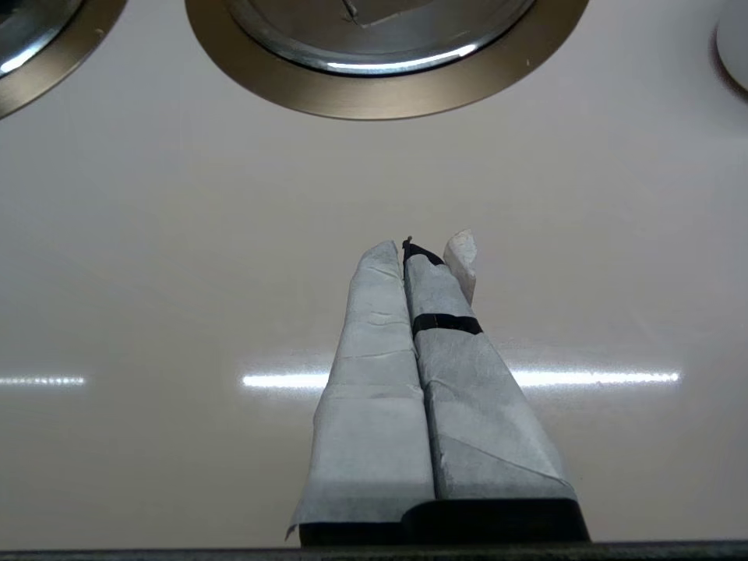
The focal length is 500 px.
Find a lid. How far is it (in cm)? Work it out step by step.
Location: (374, 37)
Edge pixels: (252, 37), (496, 37)
Span in the image = 496 - 252 = 244 px
Actual span ~ 16.6 cm
Distance = focal length * actual span / span in the image = 500 * 16.6 / 244 = 34.0 cm
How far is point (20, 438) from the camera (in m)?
0.269
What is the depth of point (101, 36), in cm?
37.1
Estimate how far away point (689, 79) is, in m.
0.314
